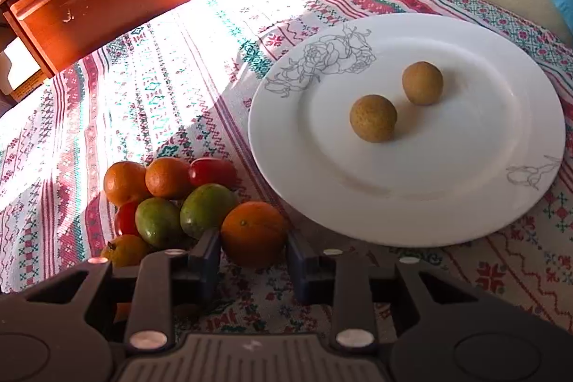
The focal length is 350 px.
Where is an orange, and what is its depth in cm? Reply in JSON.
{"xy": [254, 232], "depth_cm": 13.5}
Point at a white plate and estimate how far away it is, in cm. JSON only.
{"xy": [467, 163], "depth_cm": 16.1}
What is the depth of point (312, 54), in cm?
25.4
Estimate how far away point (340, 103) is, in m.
0.222
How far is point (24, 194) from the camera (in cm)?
27.6
